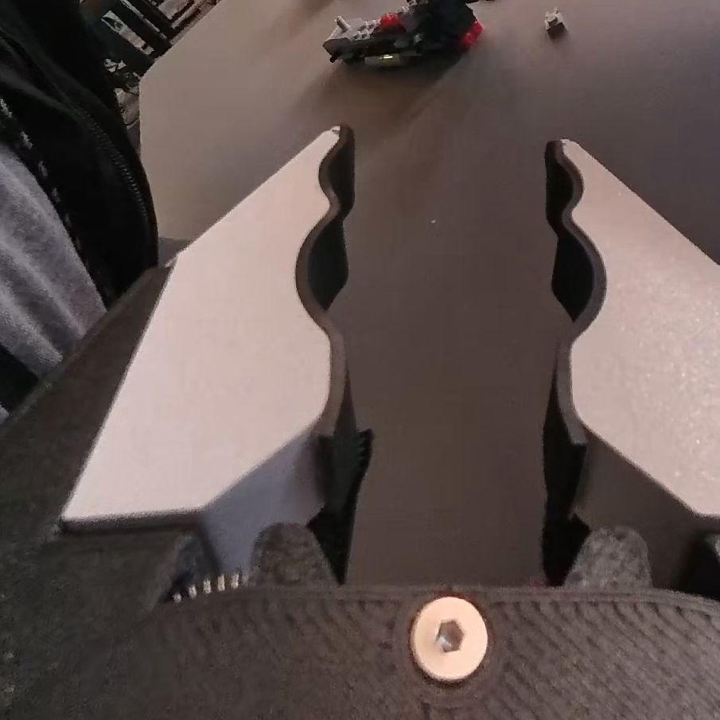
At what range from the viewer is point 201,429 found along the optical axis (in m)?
0.078

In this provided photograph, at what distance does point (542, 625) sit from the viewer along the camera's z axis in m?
0.057

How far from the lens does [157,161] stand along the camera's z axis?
50.1 centimetres

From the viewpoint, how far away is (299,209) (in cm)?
10.6

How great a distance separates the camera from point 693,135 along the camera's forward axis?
0.182m

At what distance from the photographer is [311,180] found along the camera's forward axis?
11.2 cm

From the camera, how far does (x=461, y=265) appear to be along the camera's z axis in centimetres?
22.8

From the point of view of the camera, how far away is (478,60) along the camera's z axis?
0.281 meters

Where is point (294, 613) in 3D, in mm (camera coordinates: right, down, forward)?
(-4, 19, 60)

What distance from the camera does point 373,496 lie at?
211 mm
